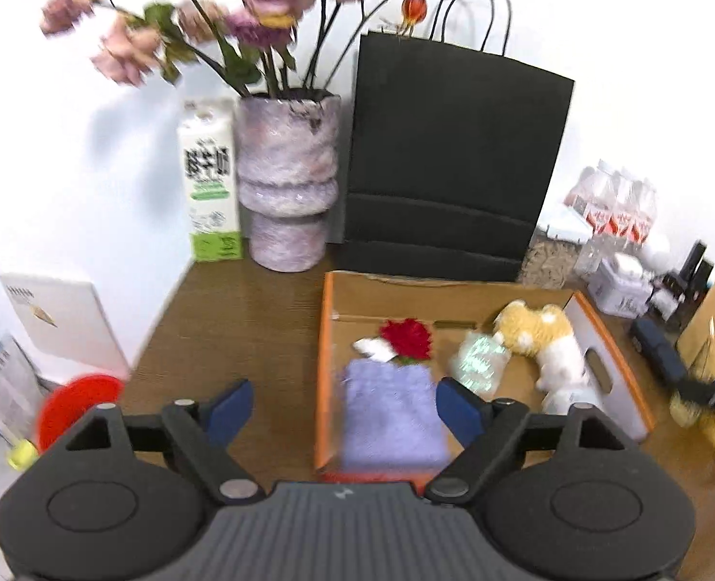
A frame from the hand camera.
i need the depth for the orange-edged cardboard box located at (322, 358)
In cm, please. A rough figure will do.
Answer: About 29 cm
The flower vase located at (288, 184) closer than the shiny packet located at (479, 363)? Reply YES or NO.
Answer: NO
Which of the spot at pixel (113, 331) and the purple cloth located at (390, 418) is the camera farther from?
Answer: The spot at pixel (113, 331)
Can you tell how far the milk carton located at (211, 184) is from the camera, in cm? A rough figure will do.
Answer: About 44 cm
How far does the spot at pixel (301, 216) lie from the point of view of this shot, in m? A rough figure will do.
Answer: About 0.46 m
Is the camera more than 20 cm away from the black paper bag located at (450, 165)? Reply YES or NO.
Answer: YES
